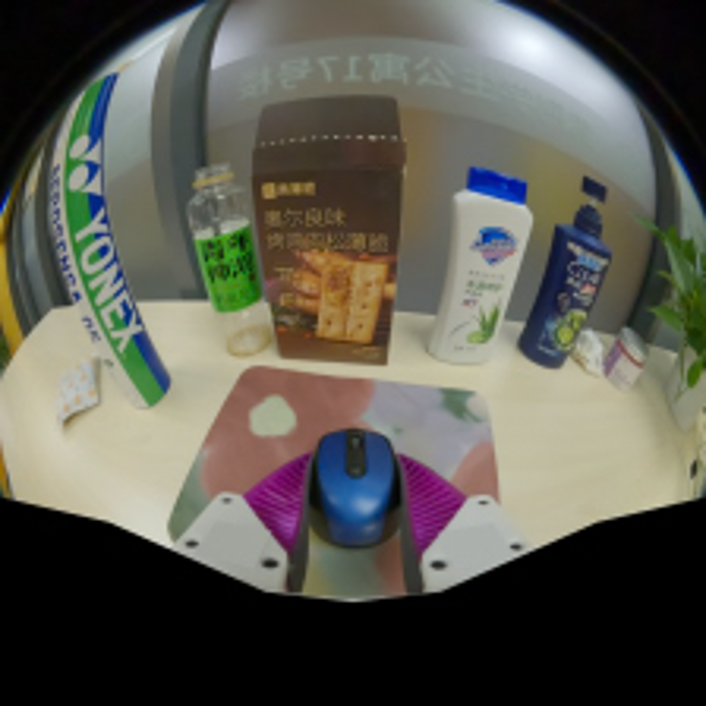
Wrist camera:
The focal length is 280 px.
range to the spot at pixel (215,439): 0.218 meters
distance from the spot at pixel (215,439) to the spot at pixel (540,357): 0.365 meters
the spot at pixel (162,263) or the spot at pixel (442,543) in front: The spot at pixel (442,543)
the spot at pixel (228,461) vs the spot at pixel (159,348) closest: The spot at pixel (228,461)
